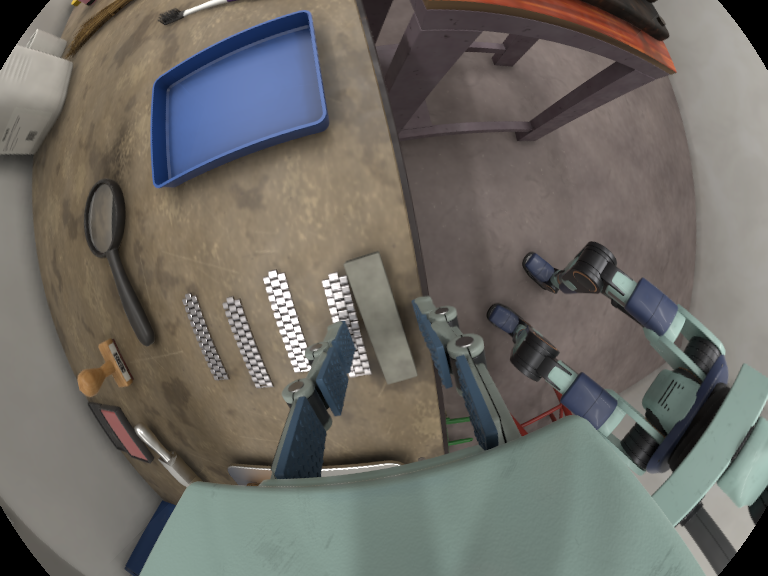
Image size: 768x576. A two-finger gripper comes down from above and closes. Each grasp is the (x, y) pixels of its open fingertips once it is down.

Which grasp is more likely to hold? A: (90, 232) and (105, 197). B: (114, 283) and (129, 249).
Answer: B

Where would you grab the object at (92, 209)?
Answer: [[112, 279], [136, 262]]

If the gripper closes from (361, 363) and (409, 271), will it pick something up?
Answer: Yes

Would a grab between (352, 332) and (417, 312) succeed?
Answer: Yes

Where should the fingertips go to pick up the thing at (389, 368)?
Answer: [[353, 328], [414, 310]]

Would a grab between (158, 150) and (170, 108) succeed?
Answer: No

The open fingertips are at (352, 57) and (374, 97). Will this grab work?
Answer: No

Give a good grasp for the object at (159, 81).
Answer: [[213, 144], [231, 185]]

